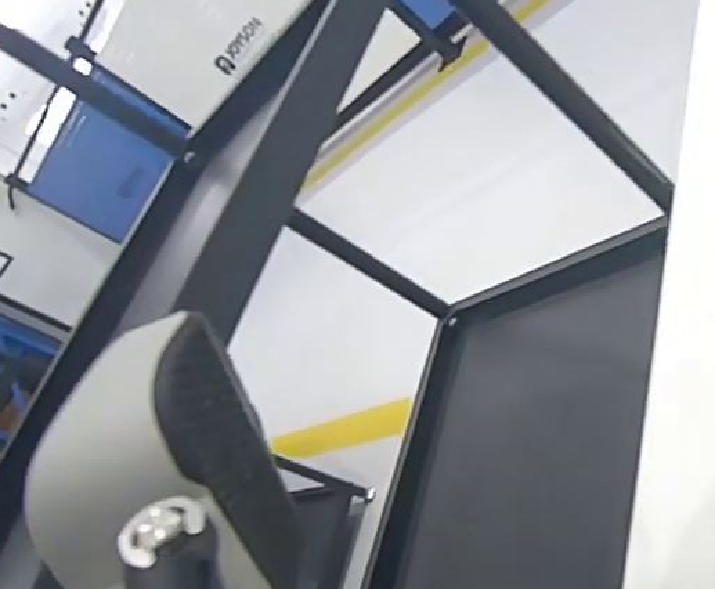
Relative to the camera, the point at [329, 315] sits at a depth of 7.7 feet.
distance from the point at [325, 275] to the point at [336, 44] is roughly 7.3 feet
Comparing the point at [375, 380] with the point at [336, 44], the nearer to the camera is the point at [336, 44].
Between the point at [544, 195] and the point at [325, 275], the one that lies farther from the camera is the point at [325, 275].
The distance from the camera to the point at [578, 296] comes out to 2.1 feet.
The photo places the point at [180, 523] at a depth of 0.3 feet.
